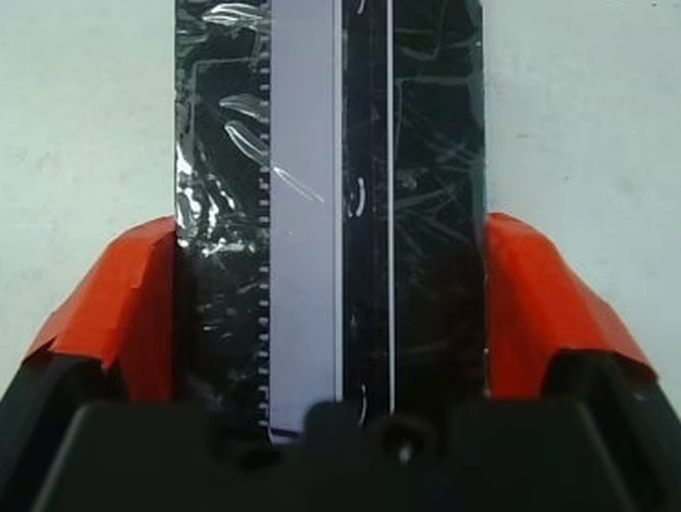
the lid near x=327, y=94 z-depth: 11.4 cm
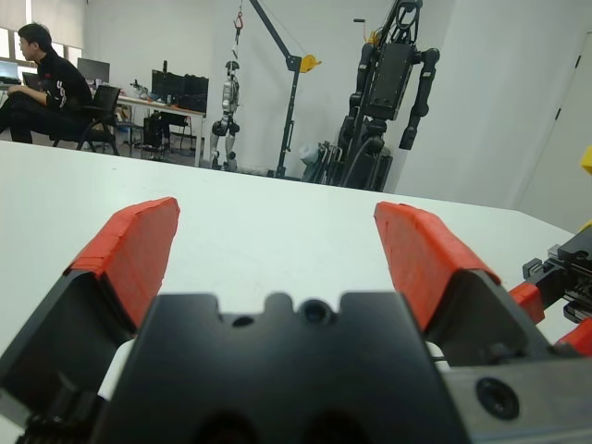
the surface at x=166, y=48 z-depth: 324.0 cm
